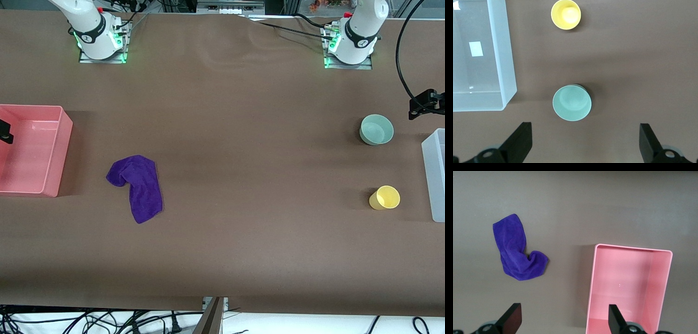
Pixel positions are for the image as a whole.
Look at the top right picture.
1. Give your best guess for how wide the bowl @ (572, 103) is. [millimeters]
approx. 119mm
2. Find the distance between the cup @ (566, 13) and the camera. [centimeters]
approx. 54.7cm
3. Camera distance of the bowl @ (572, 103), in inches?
approx. 24.2in
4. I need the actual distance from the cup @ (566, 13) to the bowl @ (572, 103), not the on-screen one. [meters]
approx. 0.295m
